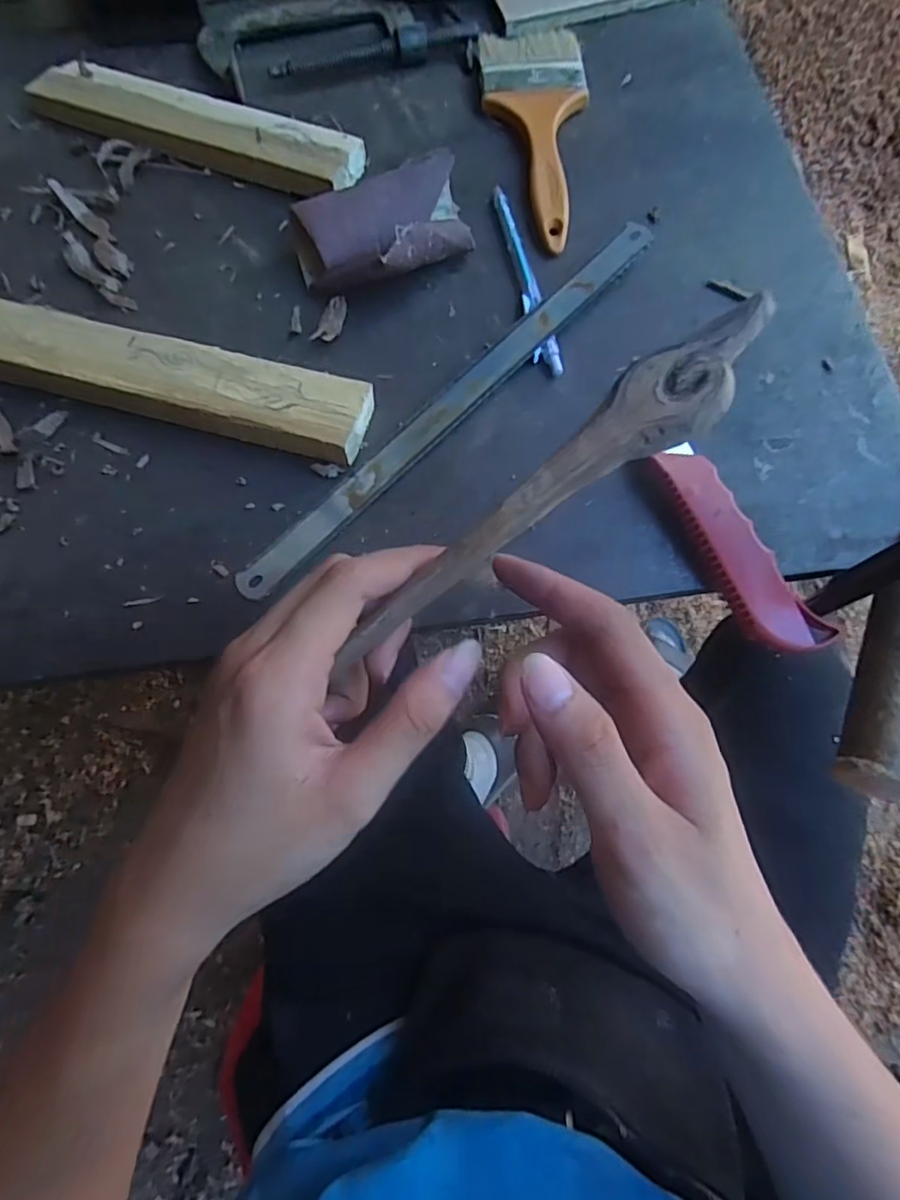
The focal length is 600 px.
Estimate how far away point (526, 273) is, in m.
0.355
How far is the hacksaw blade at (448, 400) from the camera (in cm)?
33.1
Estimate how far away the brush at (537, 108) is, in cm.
39.5
